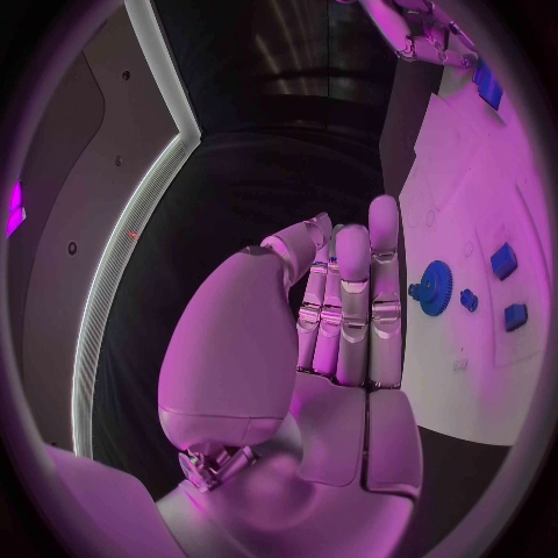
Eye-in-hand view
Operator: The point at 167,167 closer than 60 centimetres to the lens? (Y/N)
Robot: N
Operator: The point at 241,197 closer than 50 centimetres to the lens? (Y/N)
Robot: N
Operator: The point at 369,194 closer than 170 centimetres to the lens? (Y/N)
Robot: Y
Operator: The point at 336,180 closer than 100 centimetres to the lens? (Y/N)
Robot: Y
